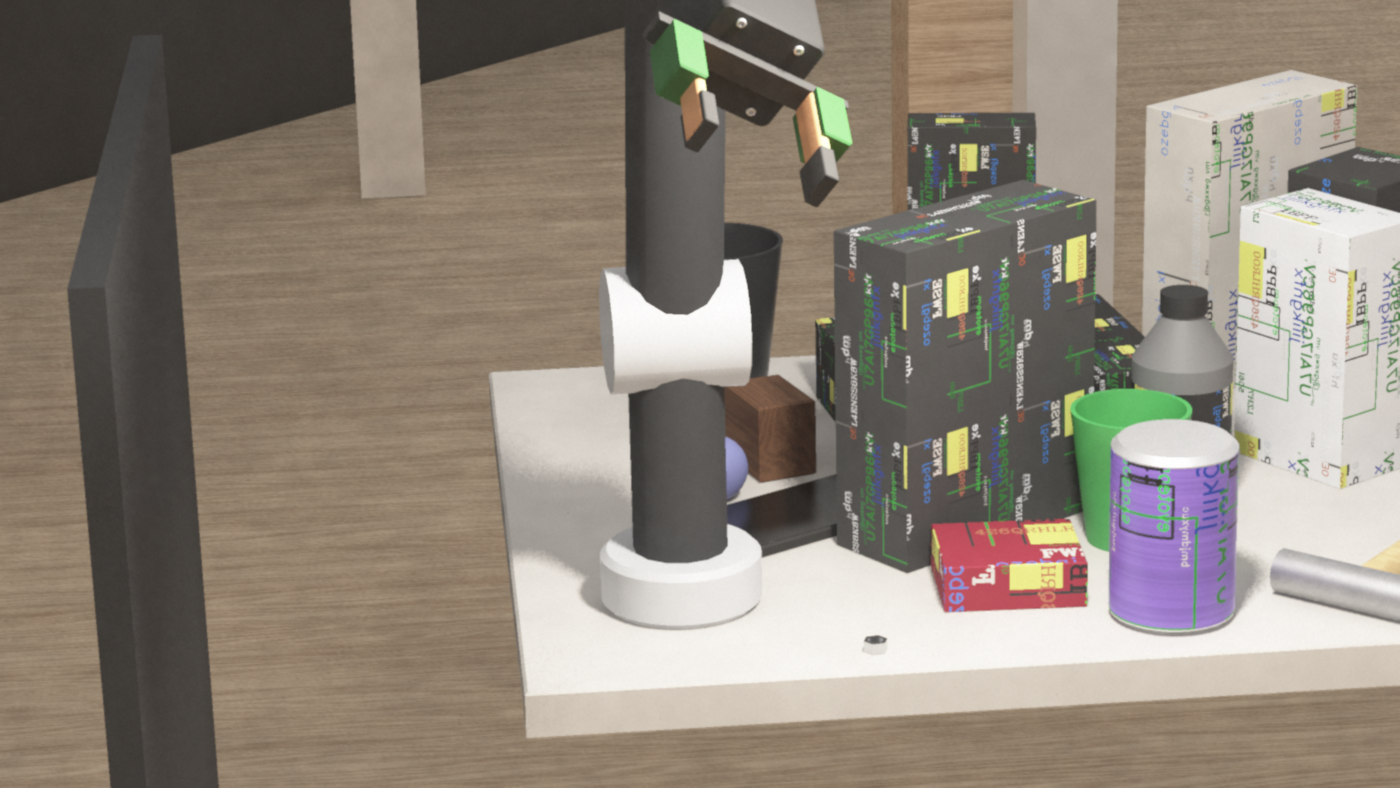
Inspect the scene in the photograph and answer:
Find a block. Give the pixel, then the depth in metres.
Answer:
[772, 427], 2.283 metres

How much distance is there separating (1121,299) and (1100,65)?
1265 mm

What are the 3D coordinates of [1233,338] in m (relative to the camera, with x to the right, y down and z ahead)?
(0.370, -0.039, 2.434)

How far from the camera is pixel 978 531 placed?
2124 millimetres

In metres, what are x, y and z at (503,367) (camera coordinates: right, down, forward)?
(-0.265, -0.036, 4.722)

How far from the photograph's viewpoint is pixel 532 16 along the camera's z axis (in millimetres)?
6392

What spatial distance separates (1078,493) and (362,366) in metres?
2.615

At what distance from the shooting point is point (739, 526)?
2.198 m

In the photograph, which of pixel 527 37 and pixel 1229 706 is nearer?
pixel 1229 706

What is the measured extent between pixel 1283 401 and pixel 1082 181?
1.485 metres

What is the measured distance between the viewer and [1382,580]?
6.717ft

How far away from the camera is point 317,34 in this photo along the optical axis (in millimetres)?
5995

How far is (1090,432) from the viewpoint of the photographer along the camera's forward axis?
2.137 meters

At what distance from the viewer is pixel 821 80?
20.244 ft

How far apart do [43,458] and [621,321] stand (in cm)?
254.3

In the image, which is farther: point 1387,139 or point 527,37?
point 527,37

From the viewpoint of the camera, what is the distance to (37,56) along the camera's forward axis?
18.192 feet

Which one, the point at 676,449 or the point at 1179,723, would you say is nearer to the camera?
the point at 676,449
